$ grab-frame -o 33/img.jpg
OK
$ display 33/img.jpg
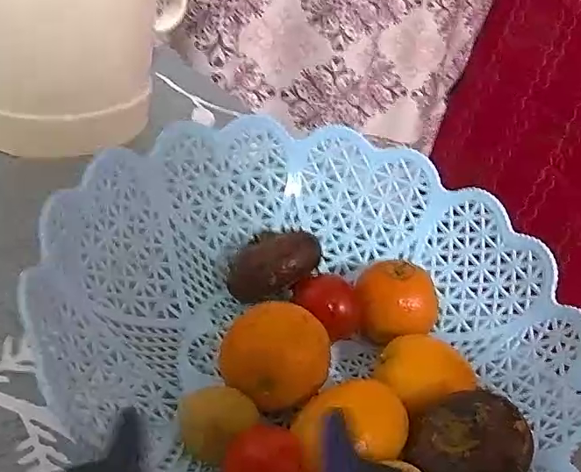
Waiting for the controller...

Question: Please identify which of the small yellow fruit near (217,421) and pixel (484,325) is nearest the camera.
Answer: The small yellow fruit near (217,421)

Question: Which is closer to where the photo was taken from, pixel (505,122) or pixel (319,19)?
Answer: Pixel (319,19)

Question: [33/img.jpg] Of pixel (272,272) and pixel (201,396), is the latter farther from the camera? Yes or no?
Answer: No

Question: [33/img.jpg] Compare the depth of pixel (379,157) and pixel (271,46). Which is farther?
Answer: Pixel (271,46)

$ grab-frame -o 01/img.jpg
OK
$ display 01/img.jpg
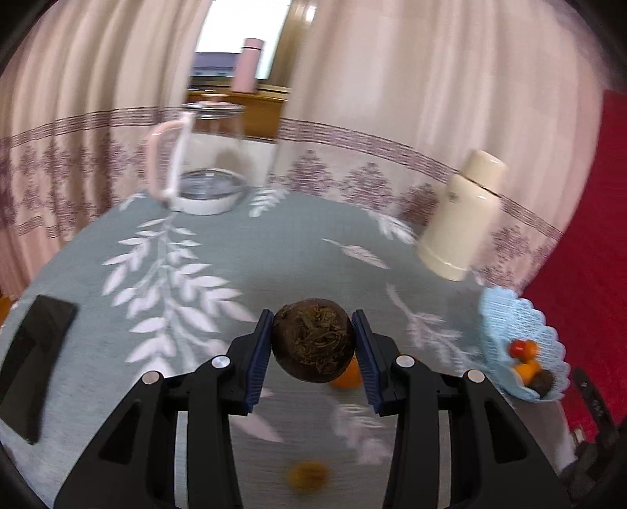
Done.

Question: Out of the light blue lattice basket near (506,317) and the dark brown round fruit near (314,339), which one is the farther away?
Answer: The light blue lattice basket

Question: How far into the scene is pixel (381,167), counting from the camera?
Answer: ~55.2 cm

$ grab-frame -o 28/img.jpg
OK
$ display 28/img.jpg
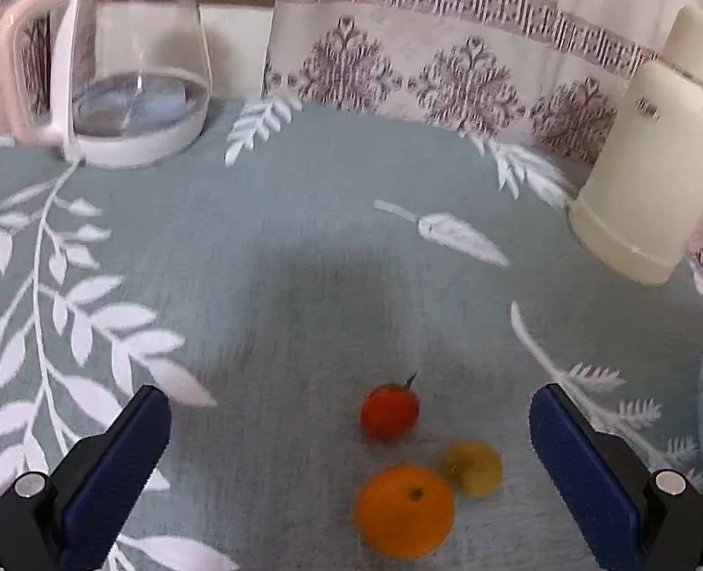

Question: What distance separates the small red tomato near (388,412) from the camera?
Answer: ~19.6 cm

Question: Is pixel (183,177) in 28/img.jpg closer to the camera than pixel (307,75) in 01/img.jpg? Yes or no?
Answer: Yes

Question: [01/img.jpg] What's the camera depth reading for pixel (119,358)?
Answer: ~14.8 cm

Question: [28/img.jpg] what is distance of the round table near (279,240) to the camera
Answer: ~29.5 cm

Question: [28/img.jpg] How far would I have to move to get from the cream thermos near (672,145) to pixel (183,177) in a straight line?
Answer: ~39.9 cm

